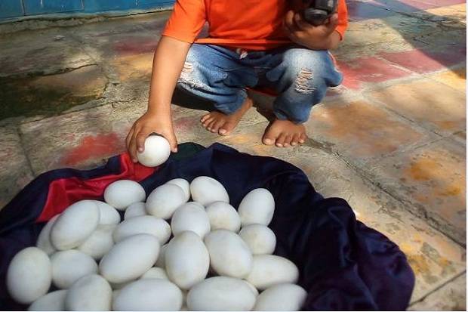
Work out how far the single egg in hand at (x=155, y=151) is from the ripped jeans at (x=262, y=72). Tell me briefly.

Roughly 311 mm.

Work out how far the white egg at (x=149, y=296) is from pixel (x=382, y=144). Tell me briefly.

Roughly 527 mm.

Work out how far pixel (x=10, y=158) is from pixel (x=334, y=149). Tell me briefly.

Roughly 531 mm.

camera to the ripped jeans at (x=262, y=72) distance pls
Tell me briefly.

The depth is 1208 mm.

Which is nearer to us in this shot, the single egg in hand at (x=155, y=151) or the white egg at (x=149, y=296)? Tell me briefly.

The white egg, I think.

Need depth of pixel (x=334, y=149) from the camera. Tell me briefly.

Around 1125 mm.

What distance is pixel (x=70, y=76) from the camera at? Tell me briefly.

Close to 1434 mm.

